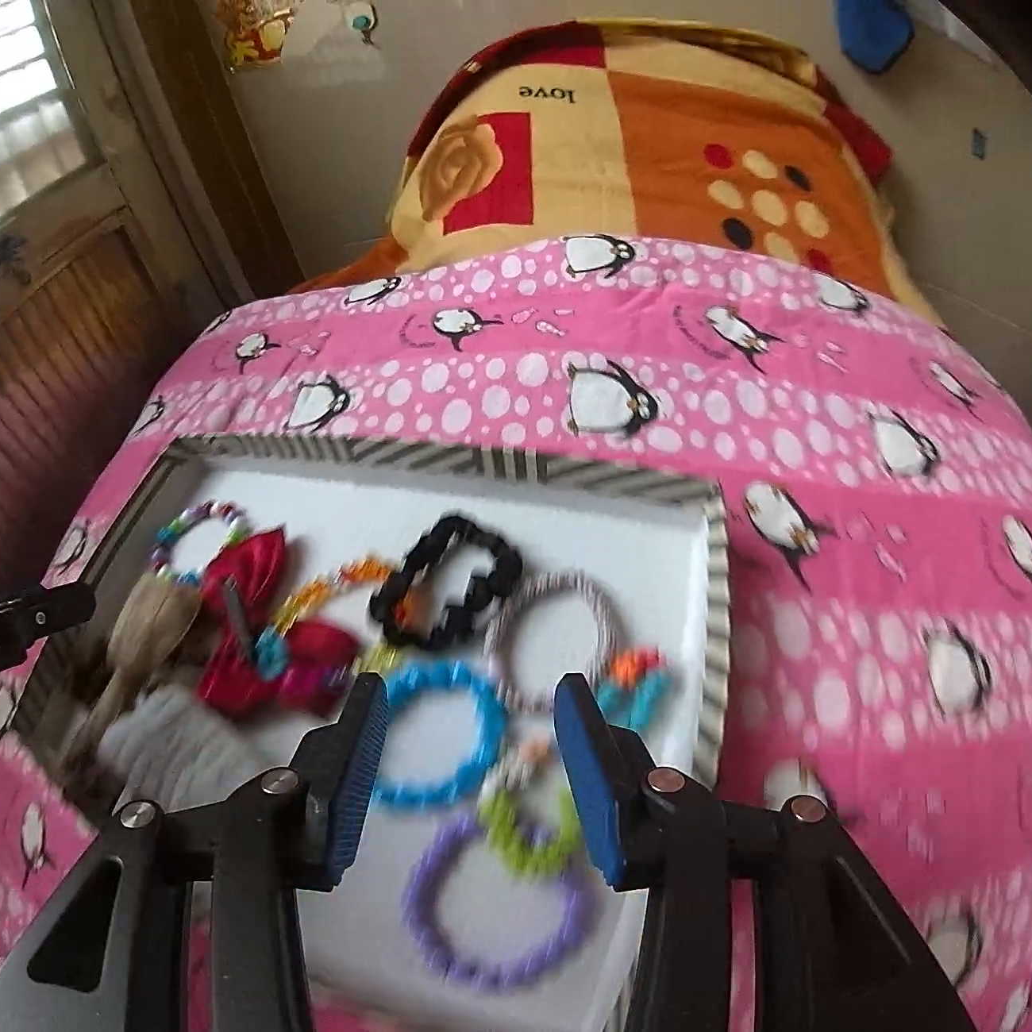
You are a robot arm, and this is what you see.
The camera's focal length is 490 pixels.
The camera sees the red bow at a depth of 0.200 m.
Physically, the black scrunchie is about 0.066 m in length.
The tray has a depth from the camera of 0.215 m.
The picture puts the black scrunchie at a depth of 0.197 m.
